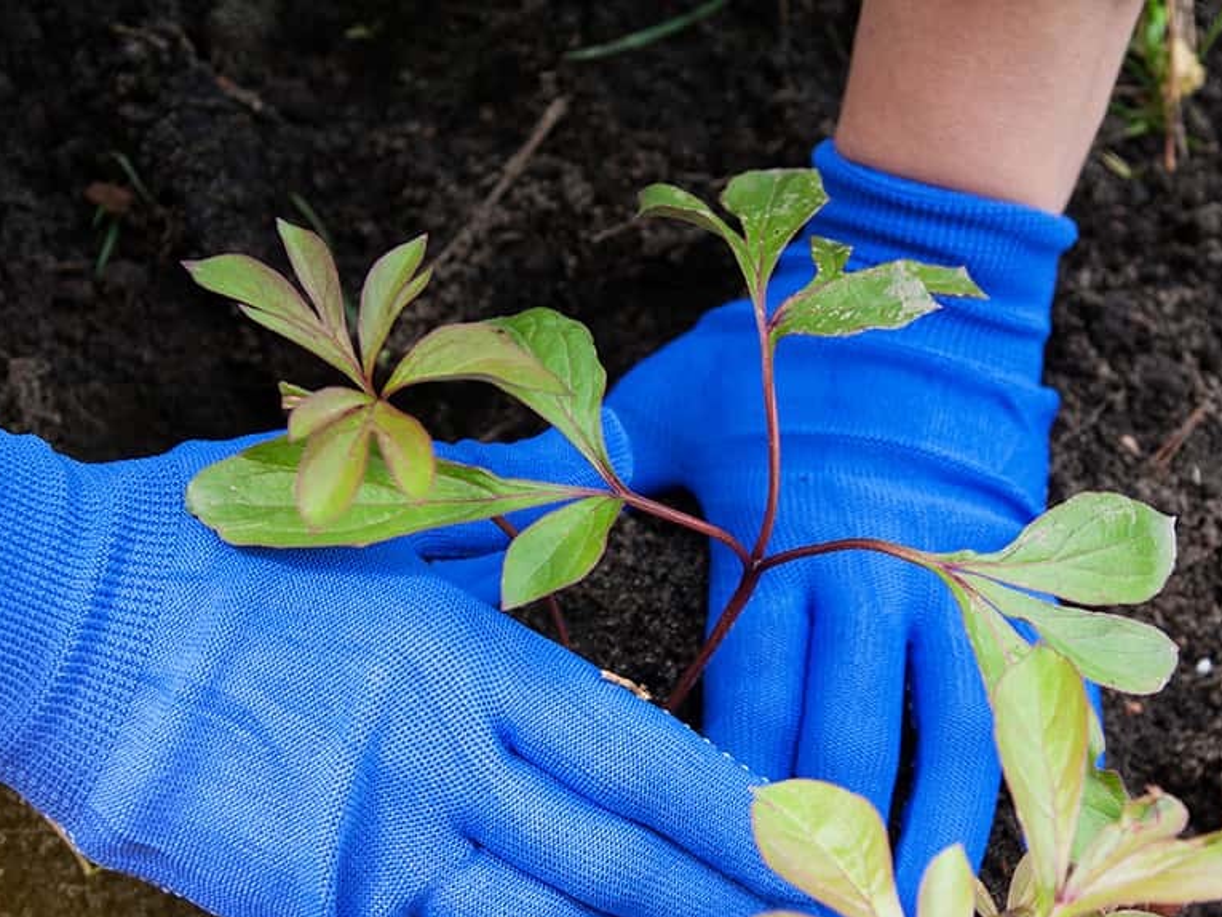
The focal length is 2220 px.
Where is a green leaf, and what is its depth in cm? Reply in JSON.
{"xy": [368, 520], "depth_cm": 48.8}
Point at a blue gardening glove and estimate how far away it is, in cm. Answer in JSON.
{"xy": [325, 756], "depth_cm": 52.1}
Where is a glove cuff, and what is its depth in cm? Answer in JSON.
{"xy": [19, 607], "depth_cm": 50.7}
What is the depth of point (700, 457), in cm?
63.1
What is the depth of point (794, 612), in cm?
58.5
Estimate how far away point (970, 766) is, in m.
0.566
